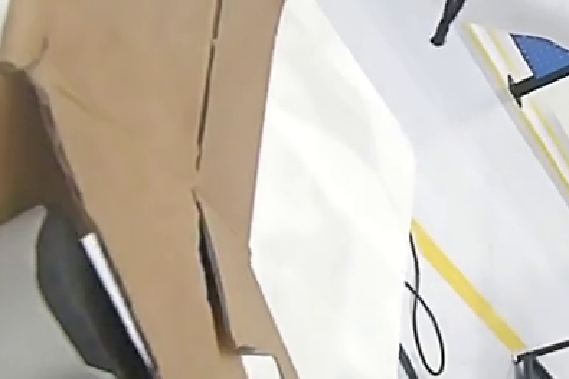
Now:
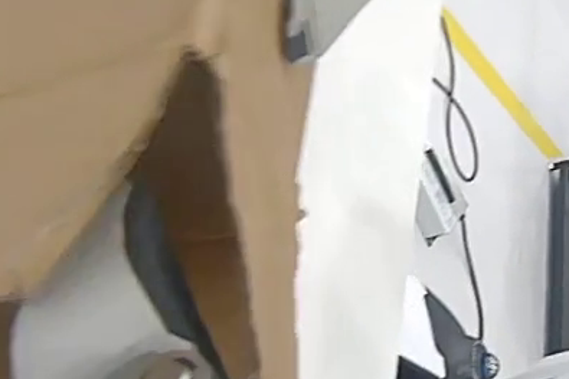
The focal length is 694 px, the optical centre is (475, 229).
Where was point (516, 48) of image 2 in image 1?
[475, 248]
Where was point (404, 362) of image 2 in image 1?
out of view
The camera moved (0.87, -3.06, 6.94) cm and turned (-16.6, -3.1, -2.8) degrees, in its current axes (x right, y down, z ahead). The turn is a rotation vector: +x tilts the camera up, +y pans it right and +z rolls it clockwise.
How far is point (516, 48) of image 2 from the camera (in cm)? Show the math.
In image 1: (475, 248)
Lens distortion: small
Corrected for the turn = (475, 248) rotated by (16.6, 3.1, 2.8) degrees = (518, 43)
Disparity in y = 43 − 48 = -5 px, too small to triangulate
Estimated depth ≈ 232.3 cm
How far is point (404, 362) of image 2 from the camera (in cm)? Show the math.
In image 1: out of view, so can't triangulate
Estimated depth ≈ 85.0 cm
